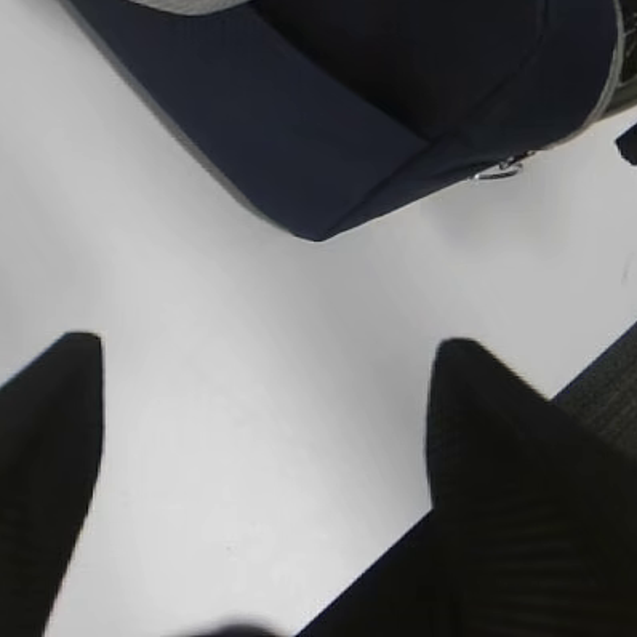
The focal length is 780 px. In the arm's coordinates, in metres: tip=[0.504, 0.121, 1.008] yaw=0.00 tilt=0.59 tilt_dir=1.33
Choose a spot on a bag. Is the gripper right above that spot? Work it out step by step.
Bag: pixel (359, 28)
Where the gripper would land: (187, 415)
Offset right in the picture ~ 0.035 m
Offset up in the picture ~ 0.107 m
Picture right, in the arm's axes = (cos(yaw), sin(yaw)) = (cos(0.00), sin(0.00)) = (1.000, 0.000)
Picture up, in the arm's axes = (-sin(yaw), cos(yaw)) = (0.000, 1.000)
Move = offset right * picture right + offset up * picture up = 0.035 * (1.000, 0.000) + 0.107 * (0.000, 1.000) = (0.035, 0.107) m
New position = tip + move = (0.504, 0.121) + (0.035, 0.107) = (0.539, 0.228) m
Length of the move = sqrt(0.035**2 + 0.107**2) = 0.113 m
Lined up (within 0.02 m)? 0.113 >= 0.02, so no
